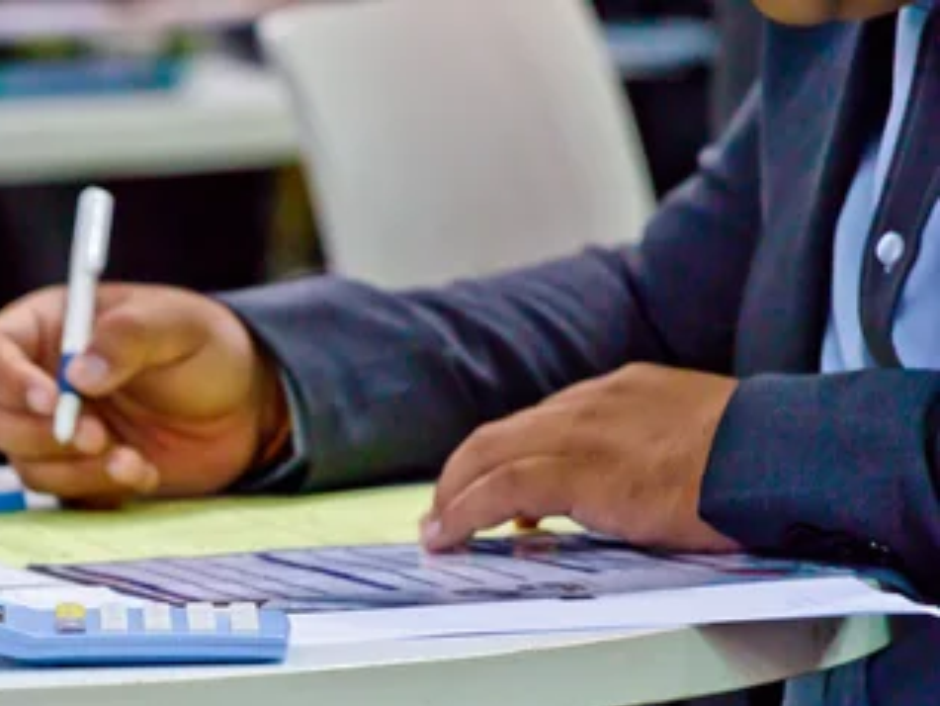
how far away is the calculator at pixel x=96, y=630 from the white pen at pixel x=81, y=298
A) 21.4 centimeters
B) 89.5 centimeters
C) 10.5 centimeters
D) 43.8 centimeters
D) 43.8 centimeters
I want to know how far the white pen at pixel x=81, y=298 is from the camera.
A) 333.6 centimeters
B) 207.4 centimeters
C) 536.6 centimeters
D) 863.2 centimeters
B) 207.4 centimeters
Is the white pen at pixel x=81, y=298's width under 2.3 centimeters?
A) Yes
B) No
A) Yes
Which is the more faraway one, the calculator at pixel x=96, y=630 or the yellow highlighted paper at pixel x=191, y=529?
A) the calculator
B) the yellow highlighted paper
B) the yellow highlighted paper
